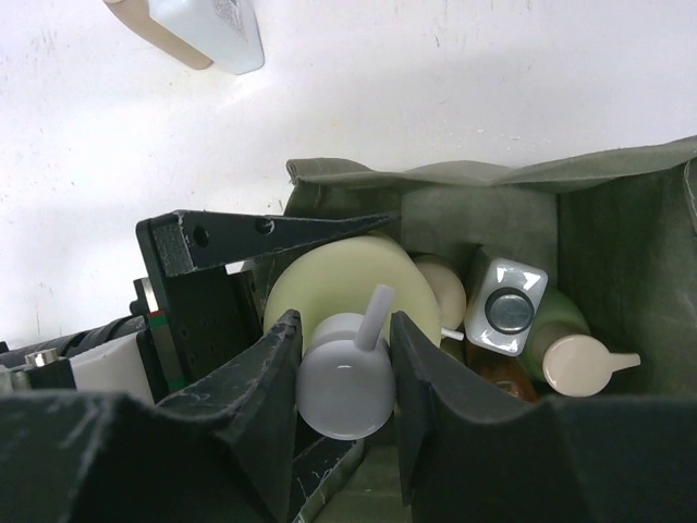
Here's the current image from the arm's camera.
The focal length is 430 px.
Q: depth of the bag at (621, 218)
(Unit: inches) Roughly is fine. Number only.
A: 12
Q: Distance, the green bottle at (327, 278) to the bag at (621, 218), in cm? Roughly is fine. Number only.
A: 26
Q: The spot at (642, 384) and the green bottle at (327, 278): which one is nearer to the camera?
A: green bottle at (327, 278)
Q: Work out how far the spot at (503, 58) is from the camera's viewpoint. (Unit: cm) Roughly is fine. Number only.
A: 47
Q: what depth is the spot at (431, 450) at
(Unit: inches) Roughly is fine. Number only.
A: 3
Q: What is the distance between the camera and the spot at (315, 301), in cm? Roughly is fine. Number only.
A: 17
